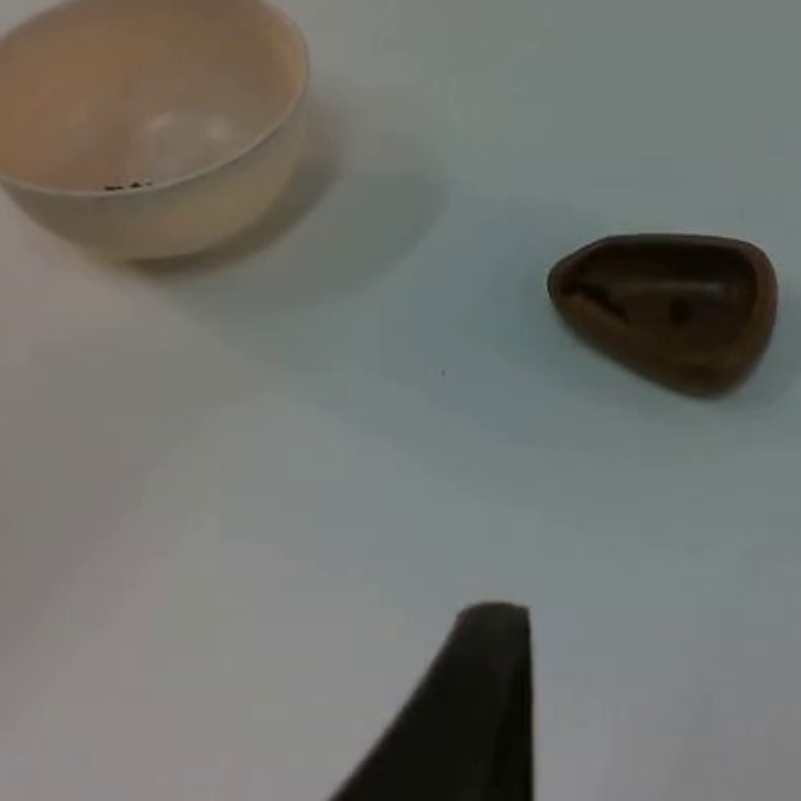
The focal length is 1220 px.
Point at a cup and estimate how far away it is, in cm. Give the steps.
Position in the image: (665, 349)
Opposite edges: (560, 314), (775, 314)
Span in the image = 775 - 560 = 215 px
Real span ~ 8.8 cm
Depth = focal length * real span / span in the image = 1220 * 8.8 / 215 = 49.9 cm
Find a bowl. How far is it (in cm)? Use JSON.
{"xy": [133, 155], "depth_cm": 59.0}
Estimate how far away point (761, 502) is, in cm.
45.8
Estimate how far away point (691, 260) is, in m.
0.513
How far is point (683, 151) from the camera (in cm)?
59.1
